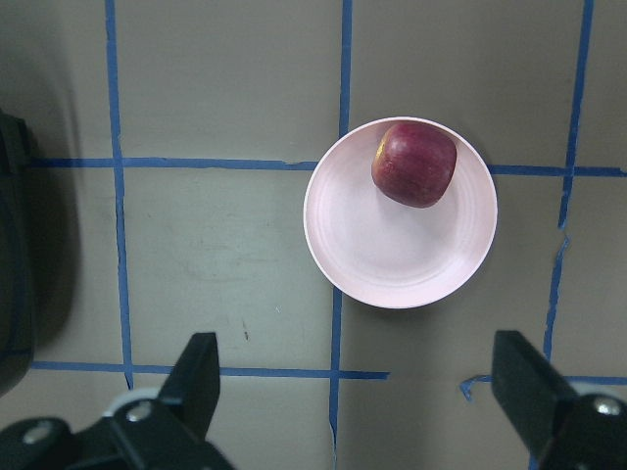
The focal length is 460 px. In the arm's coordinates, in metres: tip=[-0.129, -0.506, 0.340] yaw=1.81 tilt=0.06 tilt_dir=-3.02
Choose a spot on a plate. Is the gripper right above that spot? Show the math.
Plate: pixel (393, 255)
Spot straight below the gripper: (337, 223)
Error right in the picture ≈ 0.059 m
Error up in the picture ≈ -0.035 m
Picture right, in the arm's axes = (cos(yaw), sin(yaw)) = (cos(1.81), sin(1.81)) = (-0.237, 0.972)
Picture up, in the arm's axes = (-sin(yaw), cos(yaw)) = (-0.972, -0.237)
Move = error right * picture right + error up * picture up = 0.059 * (-0.237, 0.972) + (-0.035) * (-0.972, -0.237) = (0.020, 0.066) m
New position = tip + move = (-0.129, -0.506) + (0.020, 0.066) = (-0.109, -0.440) m
Distance to move = sqrt(0.020^2 + 0.066^2) = 0.069 m
Lined up (within 0.02 m)? 0.069 >= 0.02, so no
